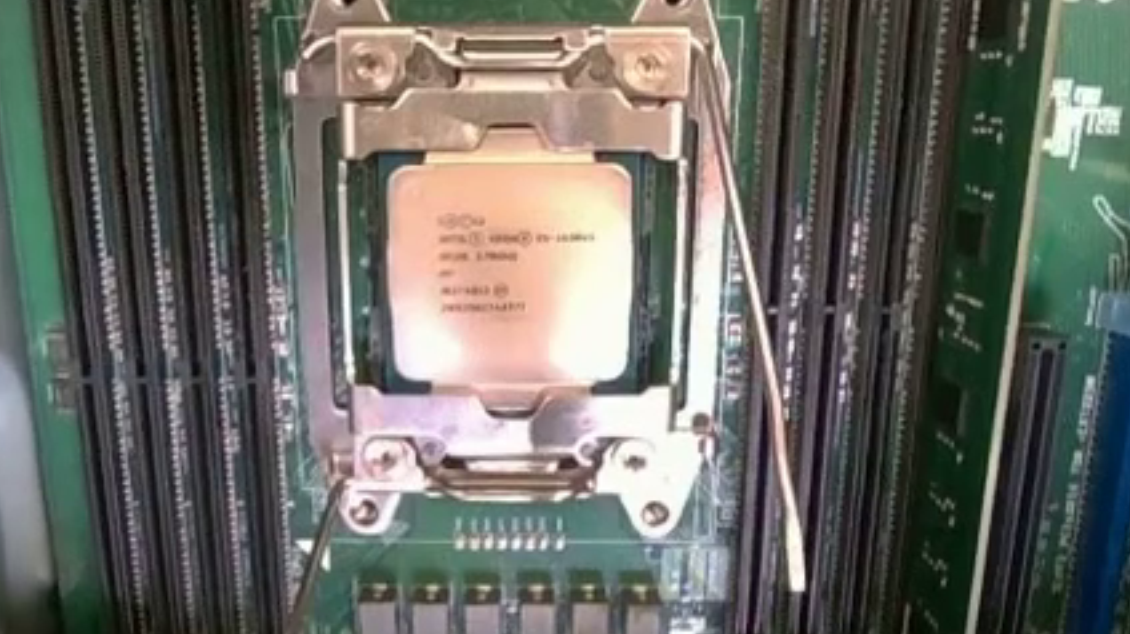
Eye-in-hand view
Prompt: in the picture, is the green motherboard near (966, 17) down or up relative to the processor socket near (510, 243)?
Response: up

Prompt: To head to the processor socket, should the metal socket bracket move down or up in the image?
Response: down

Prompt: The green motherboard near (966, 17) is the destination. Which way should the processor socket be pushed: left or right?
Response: right

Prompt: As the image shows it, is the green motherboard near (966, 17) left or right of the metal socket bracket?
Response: right

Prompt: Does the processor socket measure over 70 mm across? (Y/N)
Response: N

